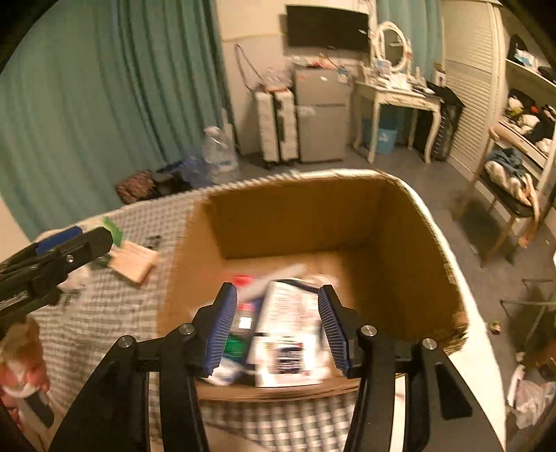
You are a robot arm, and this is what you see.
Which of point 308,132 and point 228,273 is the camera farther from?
Point 308,132
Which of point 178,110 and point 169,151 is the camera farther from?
Point 169,151
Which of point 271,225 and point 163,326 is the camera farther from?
Point 271,225
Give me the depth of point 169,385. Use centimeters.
5 cm
